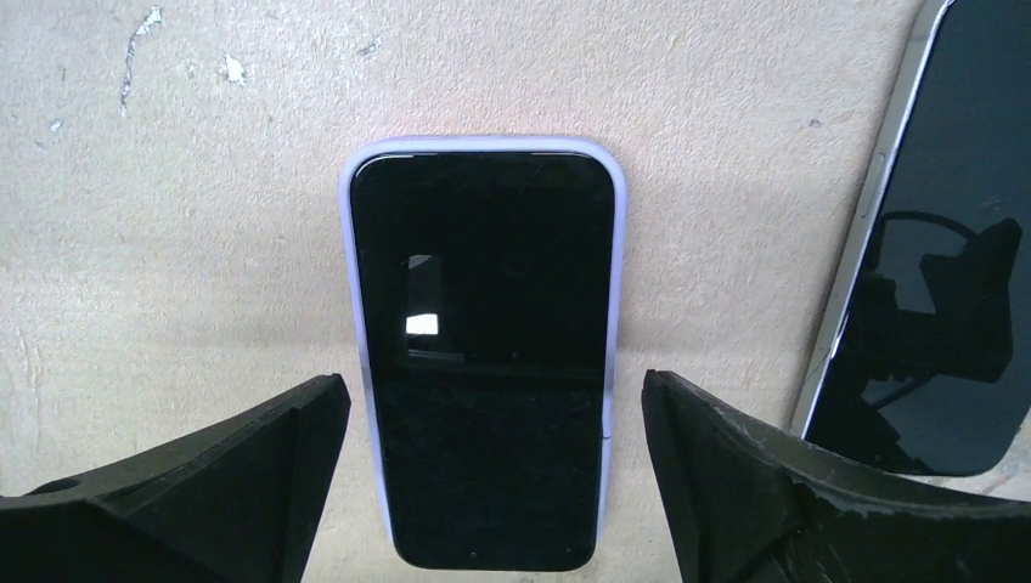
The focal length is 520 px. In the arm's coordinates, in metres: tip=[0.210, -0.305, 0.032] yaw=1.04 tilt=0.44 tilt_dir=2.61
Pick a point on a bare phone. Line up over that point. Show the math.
Bare phone: at (914, 401)
Where the gripper would land: (497, 370)
Error right in the image: about 0.130 m
Error up in the image: about -0.011 m
Image right, in the arm's axes = (cos(yaw), sin(yaw)) = (cos(1.04), sin(1.04)) = (0.506, 0.862)
Image up, in the arm's axes = (-sin(yaw), cos(yaw)) = (-0.862, 0.506)
Move = error right * image right + error up * image up = 0.130 * (0.506, 0.862) + (-0.011) * (-0.862, 0.506) = (0.075, 0.106) m
Goal = tip + move = (0.210, -0.305) + (0.075, 0.106) = (0.285, -0.199) m
Length of the move = sqrt(0.075^2 + 0.106^2) = 0.130 m
Already lined up (within 0.02 m)? 0.130 >= 0.02, so no
